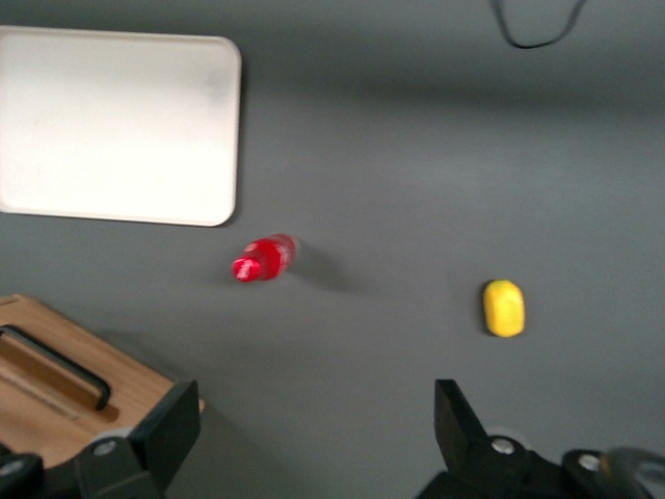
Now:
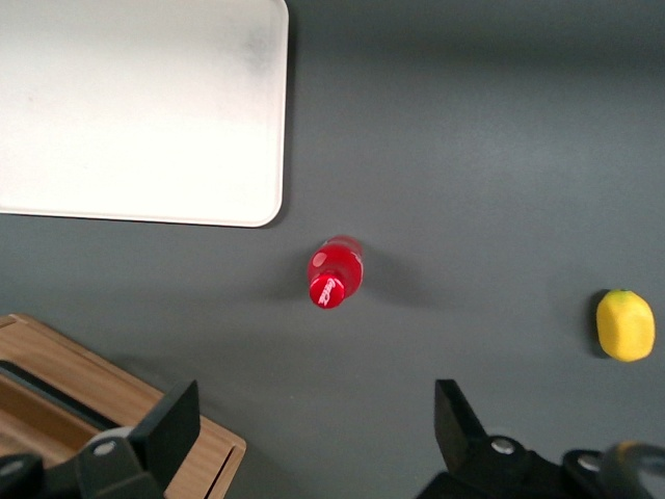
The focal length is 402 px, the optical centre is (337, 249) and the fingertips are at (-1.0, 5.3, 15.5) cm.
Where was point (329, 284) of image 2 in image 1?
[247, 264]
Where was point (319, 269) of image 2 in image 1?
[246, 254]
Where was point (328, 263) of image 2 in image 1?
[256, 250]
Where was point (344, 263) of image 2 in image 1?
[264, 251]
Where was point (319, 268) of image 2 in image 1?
[247, 253]
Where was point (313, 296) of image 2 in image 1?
[234, 273]
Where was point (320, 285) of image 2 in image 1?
[239, 264]
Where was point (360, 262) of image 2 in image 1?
[283, 251]
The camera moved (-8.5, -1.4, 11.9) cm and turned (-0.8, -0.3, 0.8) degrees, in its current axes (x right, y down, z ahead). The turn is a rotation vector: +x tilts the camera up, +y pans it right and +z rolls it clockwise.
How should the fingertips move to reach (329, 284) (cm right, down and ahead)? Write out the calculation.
Same point in image 1: (247, 264)
Lens distortion: small
Without the rotation = (247, 264) rotated by (0.8, 0.3, -0.8) degrees = (249, 260)
Disparity in x = 249 − 329 = -80 px
Pixels from centre = 249 − 337 = -88 px
Depth = (focal length × move right − pixels from centre × move ahead) / disparity = (402 × (-8.5) − (-88) × 11.9) / (-80) = (-3417 − (-1047.2)) / (-80) = -2369.8 / (-80) = 29.6 cm
Right of the camera = (x − centre x) × depth / focal length = (329 − 337) × 29.6 / 402 = -0.6 cm
Down from the camera = (y − centre y) × depth / focal length = (284 − 249) × 29.6 / 402 = 2.6 cm
Offset = (right, down, depth) − fingertips = (-0.6, 2.6, 29.6) − (-1.0, 5.3, 15.5) = (0.4, -2.7, 14.1) cm
Between the fingers? no
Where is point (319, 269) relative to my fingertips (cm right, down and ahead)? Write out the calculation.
Same point in image 1: (246, 254)
Lens distortion: small
Without the rotation = (246, 254) rotated by (0.8, 0.3, -0.8) degrees = (248, 250)
Disparity in x = 248 − 319 = -71 px
Pixels from centre = 248 − 337 = -89 px
Depth = (focal length × move right − pixels from centre × move ahead) / disparity = (402 × (-8.5) − (-89) × 11.9) / (-71) = (-3417 − (-1059.1)) / (-71) = -2357.9 / (-71) = 33.2 cm
Right of the camera = (x − centre x) × depth / focal length = (319 − 337) × 33.2 / 402 = -1.5 cm
Down from the camera = (y − centre y) × depth / focal length = (269 − 249) × 33.2 / 402 = 1.7 cm
Offset = (right, down, depth) − fingertips = (-1.5, 1.7, 33.2) − (-1.0, 5.3, 15.5) = (-0.5, -3.6, 17.7) cm
Between the fingers? no
